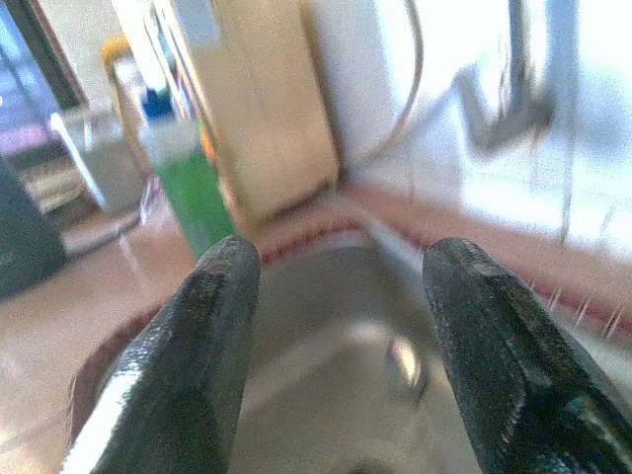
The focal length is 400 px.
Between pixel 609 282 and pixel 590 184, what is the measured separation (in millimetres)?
73

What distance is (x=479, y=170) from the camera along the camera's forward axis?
0.377 metres

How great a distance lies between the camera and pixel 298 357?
48.2cm

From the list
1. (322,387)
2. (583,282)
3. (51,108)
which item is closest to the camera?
(583,282)

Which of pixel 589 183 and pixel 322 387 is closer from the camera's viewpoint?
pixel 589 183

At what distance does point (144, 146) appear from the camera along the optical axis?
0.404 m

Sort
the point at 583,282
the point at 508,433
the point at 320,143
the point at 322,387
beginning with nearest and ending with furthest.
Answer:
the point at 508,433 < the point at 583,282 < the point at 322,387 < the point at 320,143

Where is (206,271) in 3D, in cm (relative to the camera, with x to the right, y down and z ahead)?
(-2.2, 0.8, 7.9)

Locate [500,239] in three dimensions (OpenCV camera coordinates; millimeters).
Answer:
(162, 6, 354)

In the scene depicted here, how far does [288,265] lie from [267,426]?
0.177 meters

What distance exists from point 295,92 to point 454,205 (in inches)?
9.22

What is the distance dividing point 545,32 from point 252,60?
297 mm

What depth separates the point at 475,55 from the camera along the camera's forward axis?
0.327 m

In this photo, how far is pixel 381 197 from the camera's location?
0.491 metres

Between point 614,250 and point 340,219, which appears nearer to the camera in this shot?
point 614,250

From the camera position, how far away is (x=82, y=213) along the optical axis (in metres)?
0.774

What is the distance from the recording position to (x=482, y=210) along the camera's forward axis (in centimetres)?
39.3

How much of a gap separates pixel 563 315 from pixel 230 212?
36.5 cm

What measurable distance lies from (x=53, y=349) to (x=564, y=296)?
1.463 ft

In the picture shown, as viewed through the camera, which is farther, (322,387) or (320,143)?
(320,143)

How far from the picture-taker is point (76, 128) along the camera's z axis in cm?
70.1

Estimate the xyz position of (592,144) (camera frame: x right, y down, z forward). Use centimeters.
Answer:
(19.5, -6.2, 28.0)

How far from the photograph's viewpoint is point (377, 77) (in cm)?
44.2
